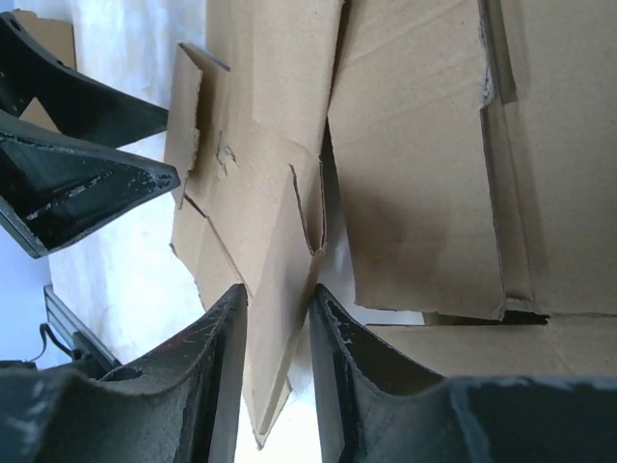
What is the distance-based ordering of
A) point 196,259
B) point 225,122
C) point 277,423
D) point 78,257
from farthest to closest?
point 78,257
point 196,259
point 277,423
point 225,122

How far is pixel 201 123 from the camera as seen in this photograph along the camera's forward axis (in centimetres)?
27.3

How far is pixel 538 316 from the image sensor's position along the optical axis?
0.12 meters

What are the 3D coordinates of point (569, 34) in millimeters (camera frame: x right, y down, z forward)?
(61, -46, 100)

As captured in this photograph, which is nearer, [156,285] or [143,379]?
[143,379]

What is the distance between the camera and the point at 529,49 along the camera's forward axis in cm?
10.6

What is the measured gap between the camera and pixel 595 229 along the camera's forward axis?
103 millimetres

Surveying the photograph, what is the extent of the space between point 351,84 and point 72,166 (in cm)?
14.7

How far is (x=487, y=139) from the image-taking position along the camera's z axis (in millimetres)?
116

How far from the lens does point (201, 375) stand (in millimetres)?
72

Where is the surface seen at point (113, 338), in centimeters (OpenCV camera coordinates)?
(-24.1, 13.1, 50.0)

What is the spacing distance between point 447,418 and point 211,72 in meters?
0.26

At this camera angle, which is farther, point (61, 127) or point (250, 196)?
point (61, 127)

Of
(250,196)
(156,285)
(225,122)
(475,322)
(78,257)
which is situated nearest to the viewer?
(475,322)

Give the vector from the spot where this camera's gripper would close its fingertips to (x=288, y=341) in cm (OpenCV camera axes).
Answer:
(0.3, 2.3, 1.8)

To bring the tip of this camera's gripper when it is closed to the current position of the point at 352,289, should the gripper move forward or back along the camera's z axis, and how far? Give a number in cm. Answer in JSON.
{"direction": "forward", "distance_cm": 5.6}

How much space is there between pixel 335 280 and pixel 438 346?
8.3 cm

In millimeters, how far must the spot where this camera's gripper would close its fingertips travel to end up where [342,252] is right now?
65

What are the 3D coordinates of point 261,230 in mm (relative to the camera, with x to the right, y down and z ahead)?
(-24, -1, 216)

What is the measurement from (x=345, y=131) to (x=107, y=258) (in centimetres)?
40.8

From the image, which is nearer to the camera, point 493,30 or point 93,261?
point 493,30

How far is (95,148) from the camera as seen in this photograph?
0.684ft

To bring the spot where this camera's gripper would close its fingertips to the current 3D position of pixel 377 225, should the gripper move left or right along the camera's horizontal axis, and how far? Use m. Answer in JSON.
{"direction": "right", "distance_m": 0.035}

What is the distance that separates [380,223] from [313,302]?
36 millimetres

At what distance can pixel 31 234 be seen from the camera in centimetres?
20.4

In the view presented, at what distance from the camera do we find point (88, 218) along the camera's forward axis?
22.4 cm
